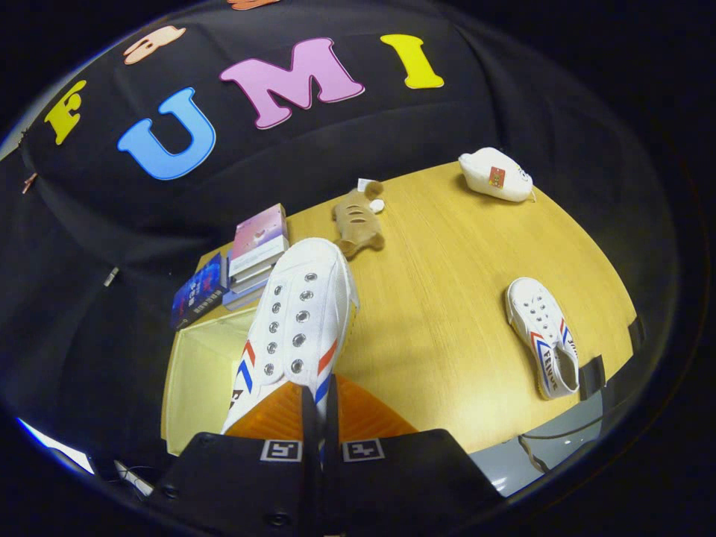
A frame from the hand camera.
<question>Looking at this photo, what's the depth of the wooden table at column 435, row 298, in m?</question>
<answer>0.429 m</answer>
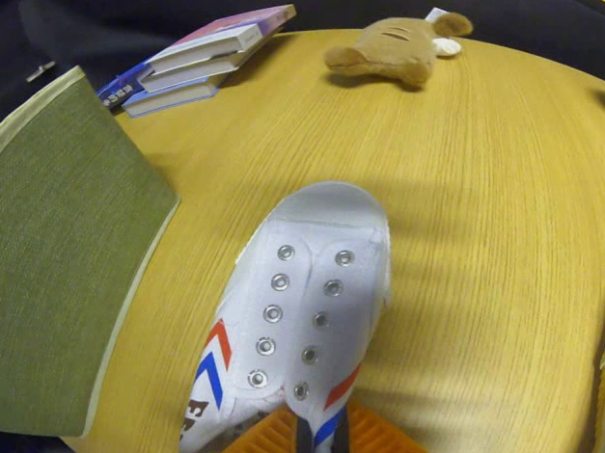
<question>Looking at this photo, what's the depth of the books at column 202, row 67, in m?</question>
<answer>0.364 m</answer>
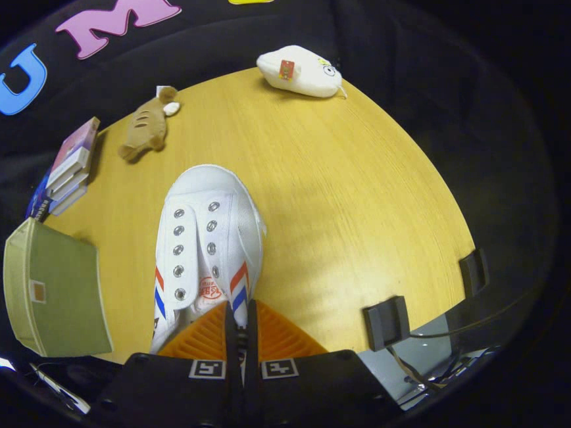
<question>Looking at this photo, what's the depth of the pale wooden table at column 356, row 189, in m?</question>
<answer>0.315 m</answer>
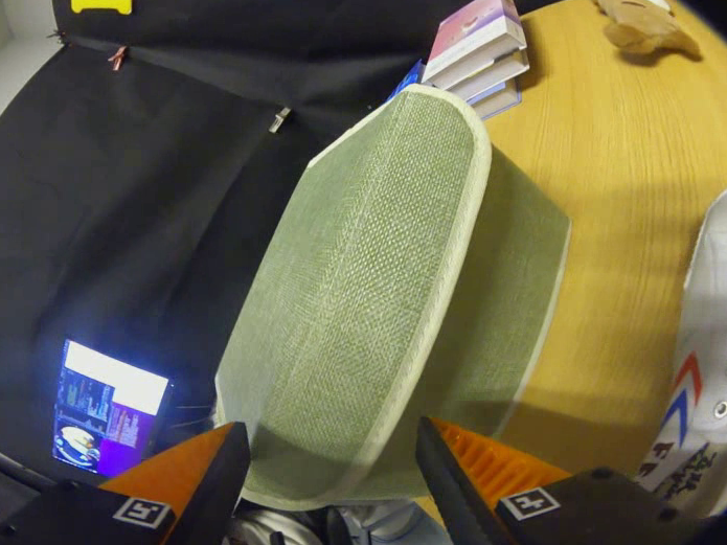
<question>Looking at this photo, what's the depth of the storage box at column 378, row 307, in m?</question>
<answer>0.138 m</answer>
